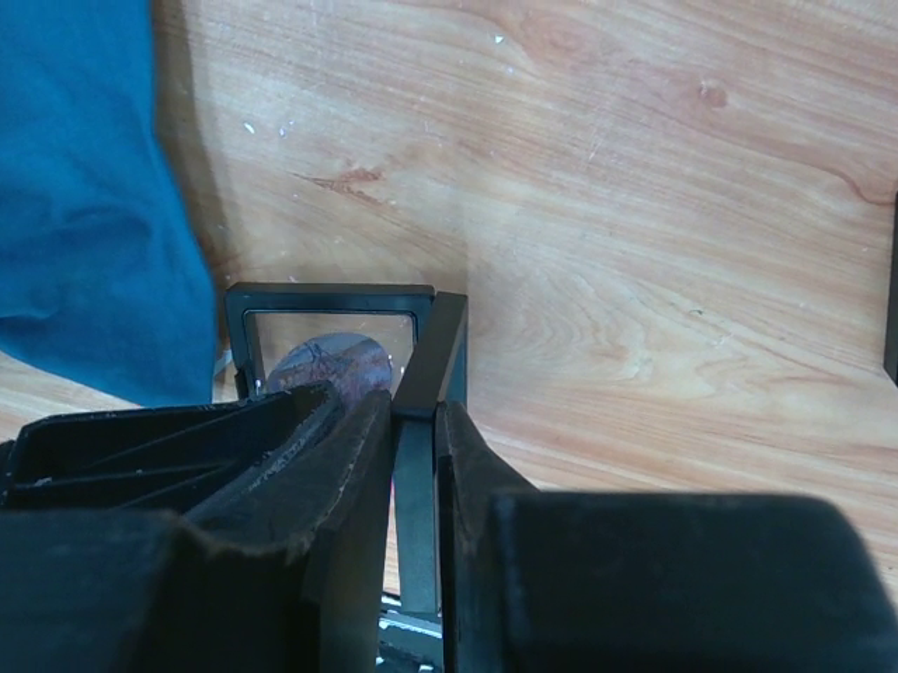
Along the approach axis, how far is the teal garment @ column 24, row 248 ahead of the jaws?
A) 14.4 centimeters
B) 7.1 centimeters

B

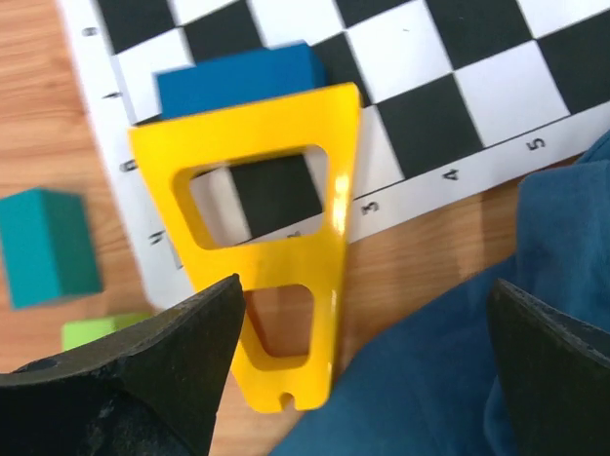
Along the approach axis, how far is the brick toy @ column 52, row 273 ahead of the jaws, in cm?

2.0 centimeters

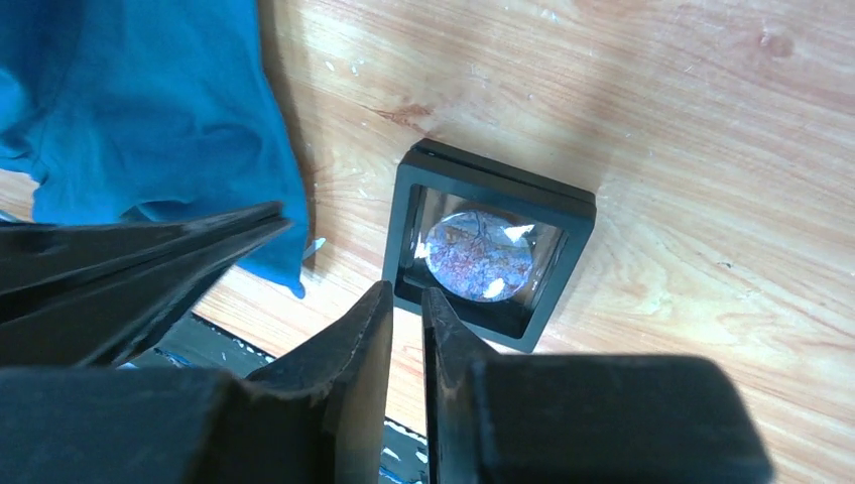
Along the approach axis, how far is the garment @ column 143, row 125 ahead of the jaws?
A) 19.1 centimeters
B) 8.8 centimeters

B

